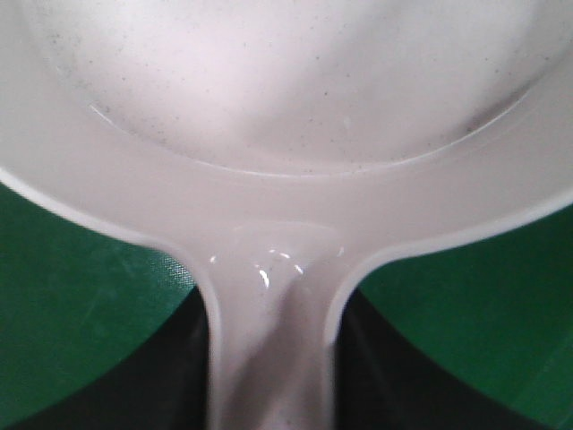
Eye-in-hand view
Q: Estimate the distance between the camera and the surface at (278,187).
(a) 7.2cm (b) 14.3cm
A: (b)
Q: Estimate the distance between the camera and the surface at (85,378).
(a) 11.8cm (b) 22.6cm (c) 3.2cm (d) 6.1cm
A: (b)
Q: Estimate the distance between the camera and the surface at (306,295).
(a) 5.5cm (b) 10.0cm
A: (b)
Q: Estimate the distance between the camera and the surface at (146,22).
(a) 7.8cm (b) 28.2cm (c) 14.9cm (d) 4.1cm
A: (c)
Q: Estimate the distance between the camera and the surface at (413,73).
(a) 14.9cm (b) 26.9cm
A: (a)
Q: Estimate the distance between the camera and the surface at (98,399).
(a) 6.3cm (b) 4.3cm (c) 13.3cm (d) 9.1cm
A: (a)
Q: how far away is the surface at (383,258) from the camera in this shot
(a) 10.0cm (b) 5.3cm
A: (a)
